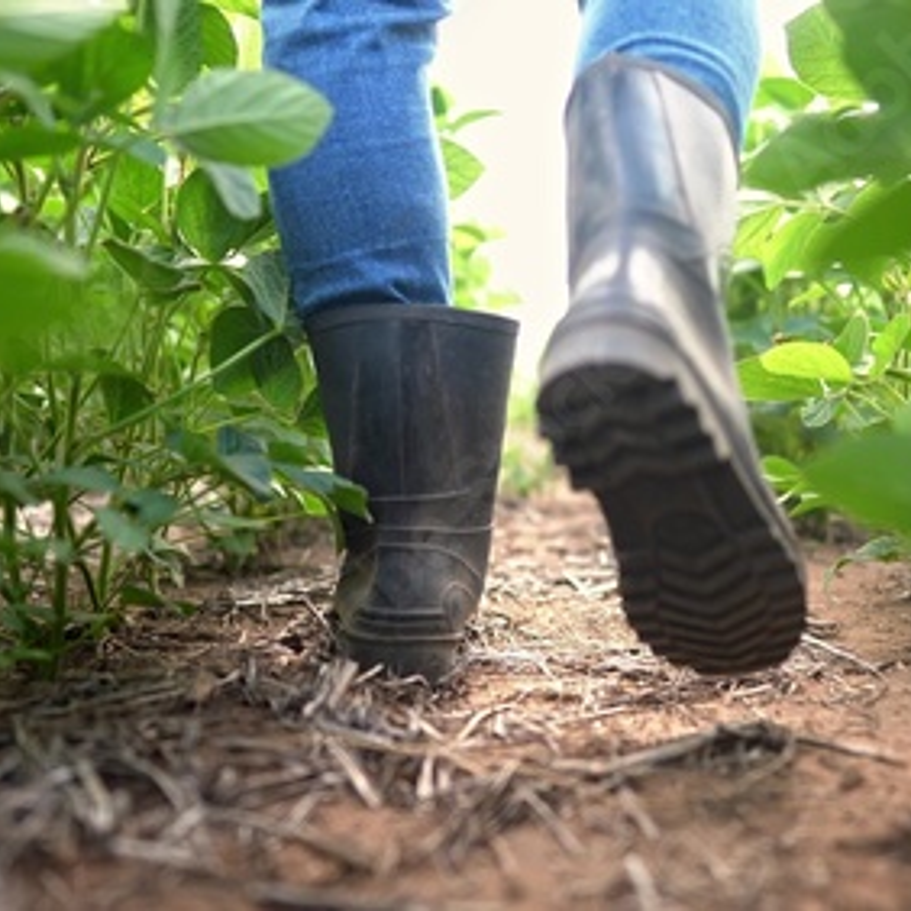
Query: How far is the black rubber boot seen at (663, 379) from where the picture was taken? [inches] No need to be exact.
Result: about 30 in
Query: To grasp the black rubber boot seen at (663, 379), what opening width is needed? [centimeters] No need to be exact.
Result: about 9 cm
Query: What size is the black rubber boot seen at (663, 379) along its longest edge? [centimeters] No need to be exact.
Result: about 31 cm
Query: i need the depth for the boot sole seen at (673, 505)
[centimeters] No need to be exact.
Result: about 80 cm
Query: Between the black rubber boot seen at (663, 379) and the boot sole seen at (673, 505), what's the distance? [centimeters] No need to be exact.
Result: about 7 cm
